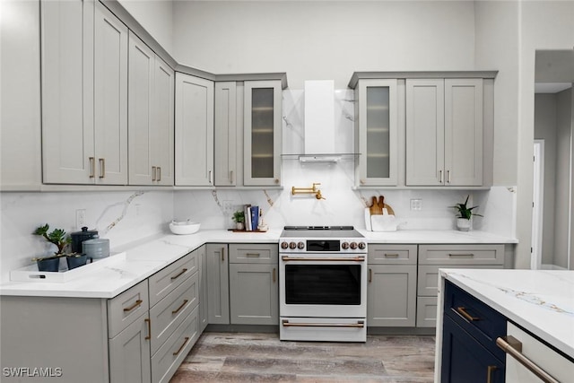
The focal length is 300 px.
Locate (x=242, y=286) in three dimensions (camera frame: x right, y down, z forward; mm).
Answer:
(-413, 885, 2770)

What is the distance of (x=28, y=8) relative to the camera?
130cm

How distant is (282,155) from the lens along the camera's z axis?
3.13 metres

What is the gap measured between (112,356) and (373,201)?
2.69 metres

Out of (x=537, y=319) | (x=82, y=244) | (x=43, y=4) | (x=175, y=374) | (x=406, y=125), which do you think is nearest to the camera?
(x=537, y=319)

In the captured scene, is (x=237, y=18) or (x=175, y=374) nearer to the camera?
(x=175, y=374)

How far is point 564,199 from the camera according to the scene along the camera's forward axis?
14.7 feet

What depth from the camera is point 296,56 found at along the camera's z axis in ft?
11.0

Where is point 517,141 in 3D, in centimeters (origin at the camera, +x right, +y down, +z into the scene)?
(204, -44, 263)

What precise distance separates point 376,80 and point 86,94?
2480 millimetres

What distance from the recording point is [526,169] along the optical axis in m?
2.62

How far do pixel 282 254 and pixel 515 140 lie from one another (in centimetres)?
231

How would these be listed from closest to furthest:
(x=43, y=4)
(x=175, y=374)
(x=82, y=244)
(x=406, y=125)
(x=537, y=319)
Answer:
(x=537, y=319) < (x=43, y=4) < (x=82, y=244) < (x=175, y=374) < (x=406, y=125)

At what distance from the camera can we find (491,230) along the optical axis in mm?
3004

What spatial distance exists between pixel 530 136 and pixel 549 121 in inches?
116

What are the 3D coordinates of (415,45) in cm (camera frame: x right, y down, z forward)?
(145, -164, 334)

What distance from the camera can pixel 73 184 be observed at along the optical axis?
1.52 metres

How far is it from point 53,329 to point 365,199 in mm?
2821

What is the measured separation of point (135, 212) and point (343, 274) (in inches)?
77.1

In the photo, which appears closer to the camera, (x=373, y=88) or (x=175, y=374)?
(x=175, y=374)

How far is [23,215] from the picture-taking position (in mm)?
1610

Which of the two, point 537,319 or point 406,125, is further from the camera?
point 406,125

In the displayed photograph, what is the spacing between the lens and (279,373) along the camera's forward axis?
7.36 feet
